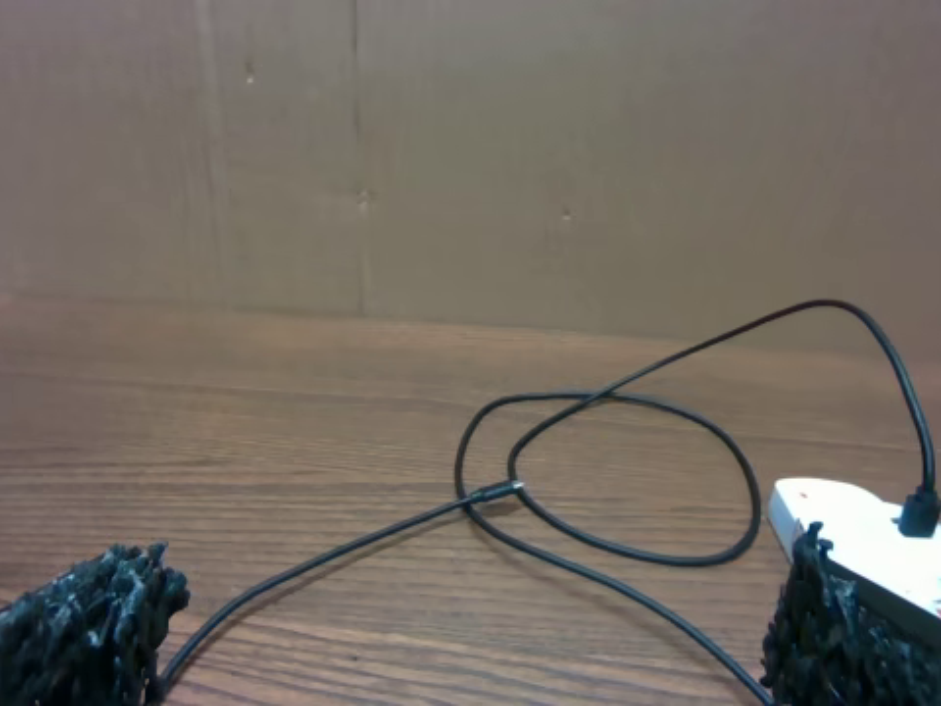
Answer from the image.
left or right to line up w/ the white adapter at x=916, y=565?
From what I can see, right.
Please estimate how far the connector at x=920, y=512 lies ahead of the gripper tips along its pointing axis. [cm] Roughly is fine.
About 16cm, forward only.
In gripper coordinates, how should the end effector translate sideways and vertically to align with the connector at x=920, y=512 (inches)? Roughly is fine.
To center the connector at x=920, y=512 on the tool axis, the gripper moves 8in to the right and 4in down.
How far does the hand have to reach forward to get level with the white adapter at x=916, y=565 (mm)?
That'd be 144mm.
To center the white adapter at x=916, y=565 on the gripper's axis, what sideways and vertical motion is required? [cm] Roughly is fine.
It's 19cm to the right and 13cm down in the gripper's frame.
